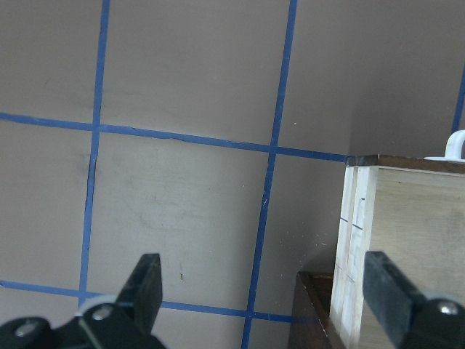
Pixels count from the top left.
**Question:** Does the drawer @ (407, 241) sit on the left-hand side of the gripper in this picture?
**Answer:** No.

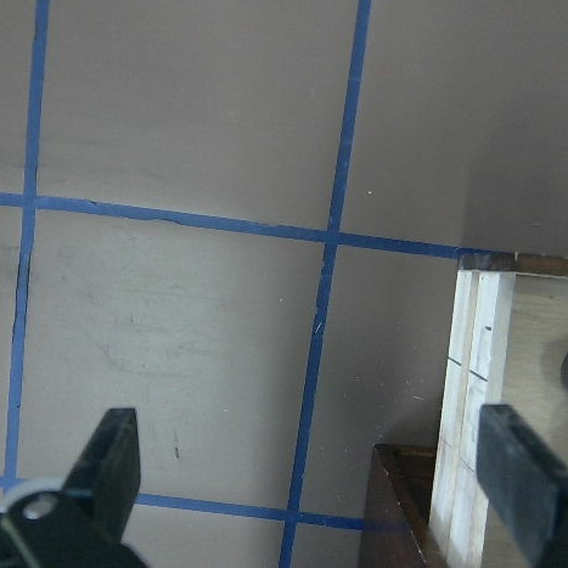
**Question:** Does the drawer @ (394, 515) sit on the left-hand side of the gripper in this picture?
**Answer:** No.

